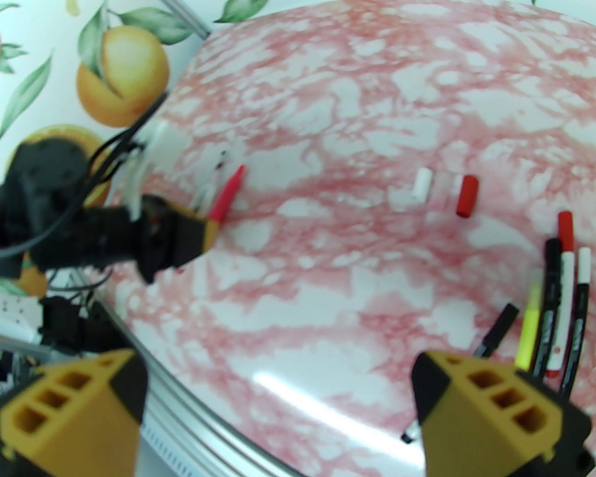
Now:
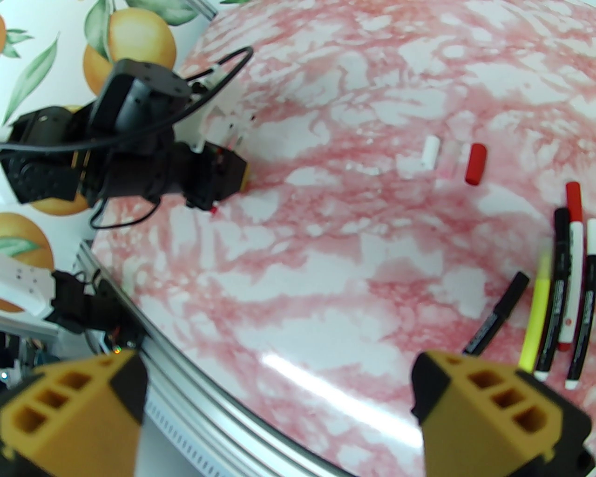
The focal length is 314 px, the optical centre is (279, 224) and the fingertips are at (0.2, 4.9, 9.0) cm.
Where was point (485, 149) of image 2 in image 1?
[477, 180]
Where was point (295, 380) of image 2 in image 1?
[288, 407]
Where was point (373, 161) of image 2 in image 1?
[365, 193]
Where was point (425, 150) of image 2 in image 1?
[417, 182]
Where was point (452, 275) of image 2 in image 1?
[442, 308]
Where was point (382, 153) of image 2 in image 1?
[374, 184]
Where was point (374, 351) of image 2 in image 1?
[364, 381]
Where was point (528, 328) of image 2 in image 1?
[517, 357]
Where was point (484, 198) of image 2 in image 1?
[475, 230]
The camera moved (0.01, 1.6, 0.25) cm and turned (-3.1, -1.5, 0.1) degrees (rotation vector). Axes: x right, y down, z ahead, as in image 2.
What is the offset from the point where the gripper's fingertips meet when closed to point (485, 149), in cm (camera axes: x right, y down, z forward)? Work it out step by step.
In image 1: (477, 180)
Lens distortion: too large to triangulate
Depth by eye ≈ 23.0 cm
Right of the camera ≈ 18.8 cm
Down from the camera ≈ -6.9 cm
From the fingertips = (right, down, depth) - fingertips = (18.8, -6.9, 23.0) - (0.2, 4.9, 9.0) = (18.6, -11.8, 14.0) cm
Would closing now pinch that exact spot? no
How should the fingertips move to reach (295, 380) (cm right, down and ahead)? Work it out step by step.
In image 1: (288, 407)
Lens distortion: small
Without the rotation = (288, 407) rotated by (3.1, 1.5, -0.1) degrees = (296, 385)
Shift in y = 385 - 380 = 5 px, too small to triangulate
Depth by eye ≈ 27.7 cm
Right of the camera ≈ 1.6 cm
Down from the camera ≈ 15.3 cm
From the fingertips = (right, down, depth) - fingertips = (1.6, 15.3, 27.7) - (0.2, 4.9, 9.0) = (1.4, 10.4, 18.7) cm
Would closing now pinch that exact spot? no
